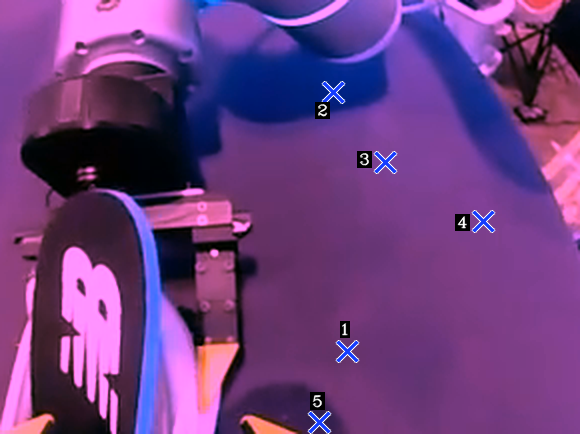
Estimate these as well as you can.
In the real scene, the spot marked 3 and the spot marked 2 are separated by 4 inches, point to point.
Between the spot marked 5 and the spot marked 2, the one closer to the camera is the spot marked 5.
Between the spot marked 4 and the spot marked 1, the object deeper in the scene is the spot marked 4.
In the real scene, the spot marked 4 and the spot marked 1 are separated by 6 inches, point to point.
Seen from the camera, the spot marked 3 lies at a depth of 13 inches.
